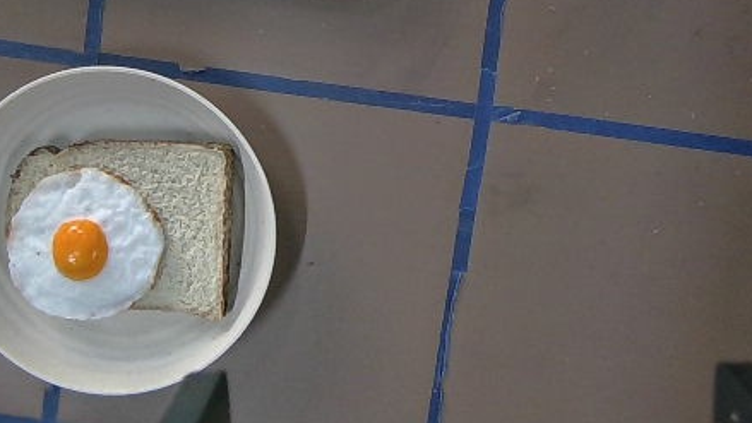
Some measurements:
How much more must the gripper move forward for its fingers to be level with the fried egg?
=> About 11.7 inches
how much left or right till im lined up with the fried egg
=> Left by 7.9 inches
